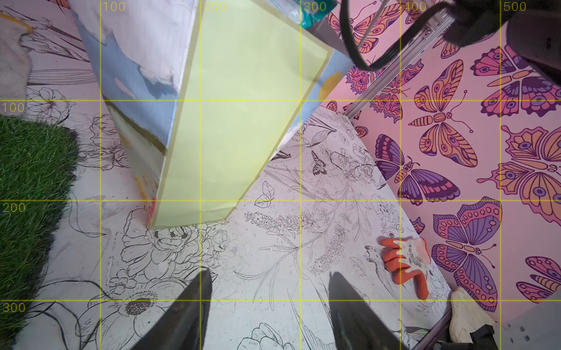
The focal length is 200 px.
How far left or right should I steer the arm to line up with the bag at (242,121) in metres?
0.021 meters left
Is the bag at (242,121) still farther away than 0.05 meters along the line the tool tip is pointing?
yes
